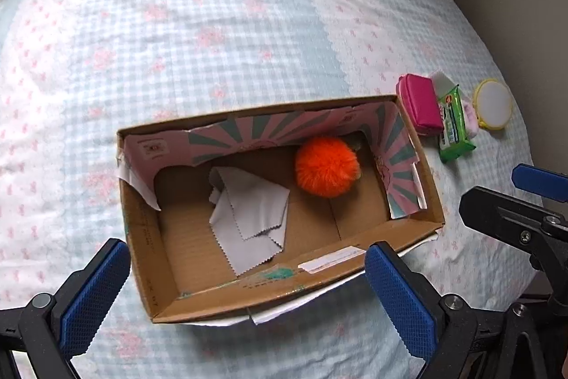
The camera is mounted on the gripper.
Measure the width of the orange pom-pom from the image. Give it in meters. Round it.
0.08
Taking depth into account, what's the distance between the grey cloth near x=248, y=213 and the orange pom-pom near x=326, y=166? Give it in meters. Round it.
0.11
The orange pom-pom — depth? Give it in meters. Round it.
0.30
